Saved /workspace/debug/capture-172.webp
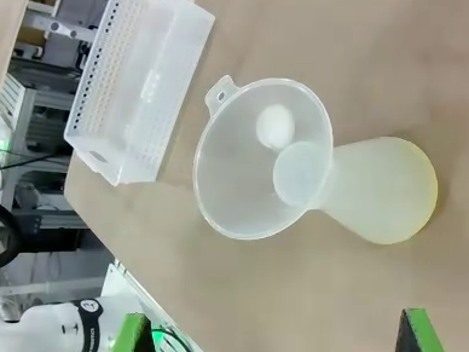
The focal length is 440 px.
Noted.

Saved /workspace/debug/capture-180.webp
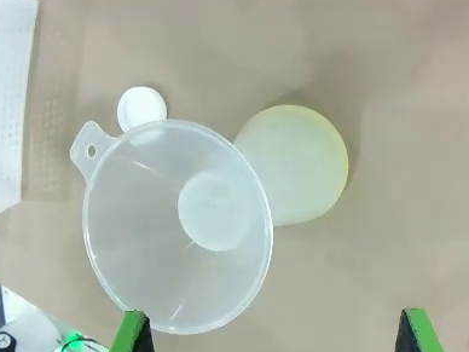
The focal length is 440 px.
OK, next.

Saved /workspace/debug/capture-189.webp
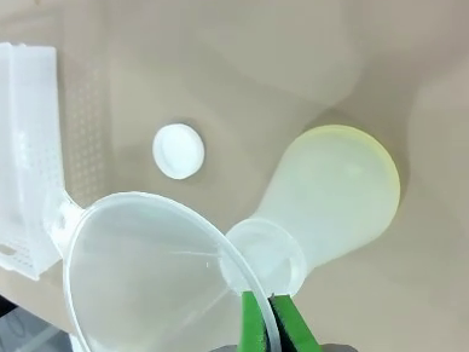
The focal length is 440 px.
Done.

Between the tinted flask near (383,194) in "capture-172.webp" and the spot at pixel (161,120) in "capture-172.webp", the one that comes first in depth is the tinted flask near (383,194) in "capture-172.webp".
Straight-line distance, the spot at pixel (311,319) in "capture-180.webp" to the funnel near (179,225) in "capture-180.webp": 22.7 centimeters.
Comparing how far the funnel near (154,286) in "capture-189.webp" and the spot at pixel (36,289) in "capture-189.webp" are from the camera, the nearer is the funnel near (154,286) in "capture-189.webp".
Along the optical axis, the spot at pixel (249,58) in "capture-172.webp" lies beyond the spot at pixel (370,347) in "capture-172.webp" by 15.1 centimeters.
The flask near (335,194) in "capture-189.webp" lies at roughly 27.4 centimeters from the camera.
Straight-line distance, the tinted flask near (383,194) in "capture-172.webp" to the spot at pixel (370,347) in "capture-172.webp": 18.6 centimeters.
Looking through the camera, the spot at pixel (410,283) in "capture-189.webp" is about 35.3 centimeters away.
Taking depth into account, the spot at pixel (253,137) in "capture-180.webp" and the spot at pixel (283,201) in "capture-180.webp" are 6.2 centimeters apart.
